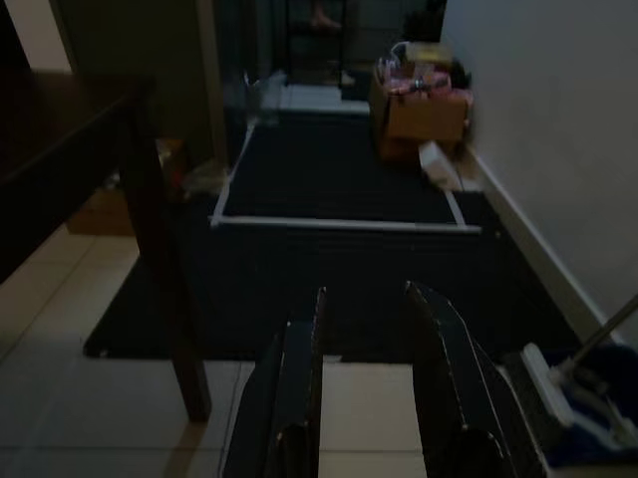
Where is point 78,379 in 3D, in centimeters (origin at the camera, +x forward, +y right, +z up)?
(92.3, -55.8, -31.9)

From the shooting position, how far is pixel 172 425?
857 millimetres

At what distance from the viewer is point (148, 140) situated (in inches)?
19.33

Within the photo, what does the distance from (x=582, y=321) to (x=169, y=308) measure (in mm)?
1025

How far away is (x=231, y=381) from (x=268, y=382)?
937mm

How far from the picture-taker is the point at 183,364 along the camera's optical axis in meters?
0.764

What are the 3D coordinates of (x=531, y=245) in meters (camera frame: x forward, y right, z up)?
(1.292, 0.677, -0.014)

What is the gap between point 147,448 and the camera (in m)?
0.822

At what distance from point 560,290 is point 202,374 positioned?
3.258ft

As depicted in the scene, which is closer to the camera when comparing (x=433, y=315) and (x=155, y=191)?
(x=433, y=315)

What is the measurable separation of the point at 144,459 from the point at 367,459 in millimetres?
450

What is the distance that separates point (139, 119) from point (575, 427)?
3.325 ft

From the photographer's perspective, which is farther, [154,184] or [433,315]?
[154,184]

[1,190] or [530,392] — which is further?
[530,392]

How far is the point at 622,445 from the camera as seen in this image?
84.7cm

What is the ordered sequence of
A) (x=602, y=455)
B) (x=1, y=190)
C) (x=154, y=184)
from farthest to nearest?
(x=602, y=455)
(x=154, y=184)
(x=1, y=190)

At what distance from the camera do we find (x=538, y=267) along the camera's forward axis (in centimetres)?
124.8

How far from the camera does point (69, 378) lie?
924mm

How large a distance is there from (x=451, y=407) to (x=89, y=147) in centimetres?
39.9

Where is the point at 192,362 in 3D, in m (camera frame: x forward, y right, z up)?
(0.760, -0.242, -0.230)

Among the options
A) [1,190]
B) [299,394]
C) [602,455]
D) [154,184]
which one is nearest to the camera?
[299,394]

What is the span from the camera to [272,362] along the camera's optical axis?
0.080m

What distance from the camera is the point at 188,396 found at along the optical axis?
820mm
